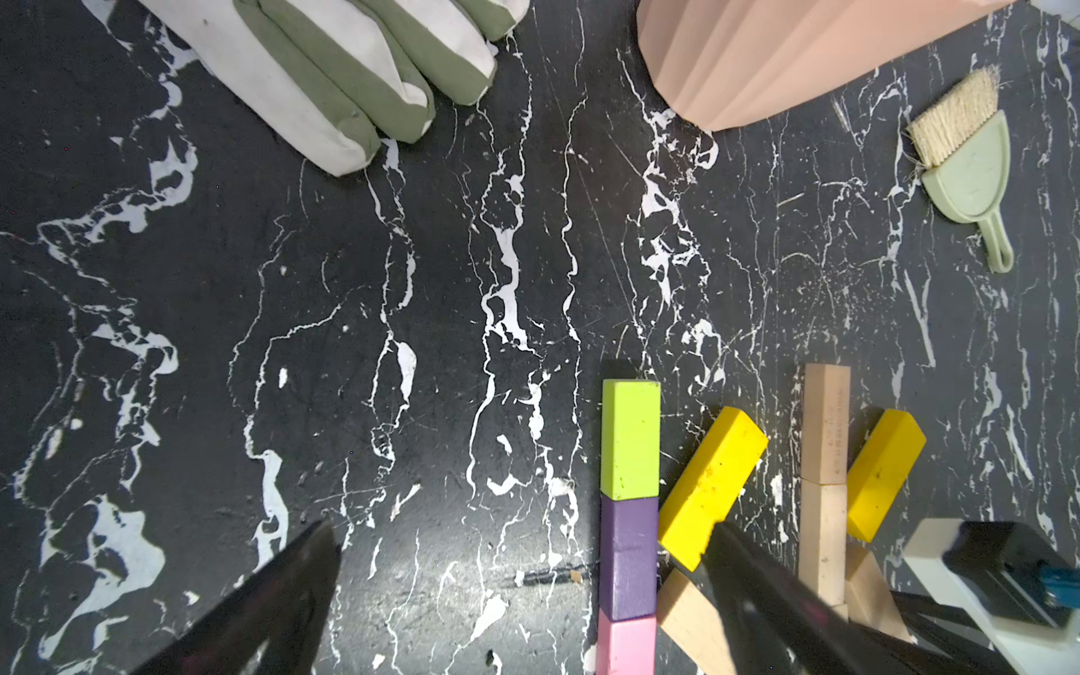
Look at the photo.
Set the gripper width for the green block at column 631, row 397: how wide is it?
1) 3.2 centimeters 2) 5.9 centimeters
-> 1
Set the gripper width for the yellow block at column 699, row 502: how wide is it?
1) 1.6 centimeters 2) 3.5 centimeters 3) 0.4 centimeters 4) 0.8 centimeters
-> 2
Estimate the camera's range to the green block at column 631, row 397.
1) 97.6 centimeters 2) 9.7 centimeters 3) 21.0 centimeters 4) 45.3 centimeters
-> 3
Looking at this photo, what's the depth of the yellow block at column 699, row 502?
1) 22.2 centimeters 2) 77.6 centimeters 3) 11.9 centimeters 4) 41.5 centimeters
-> 1
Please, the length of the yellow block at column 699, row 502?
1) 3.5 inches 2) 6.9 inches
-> 1
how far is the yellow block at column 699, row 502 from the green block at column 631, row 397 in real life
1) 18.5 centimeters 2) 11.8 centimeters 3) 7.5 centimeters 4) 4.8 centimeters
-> 3
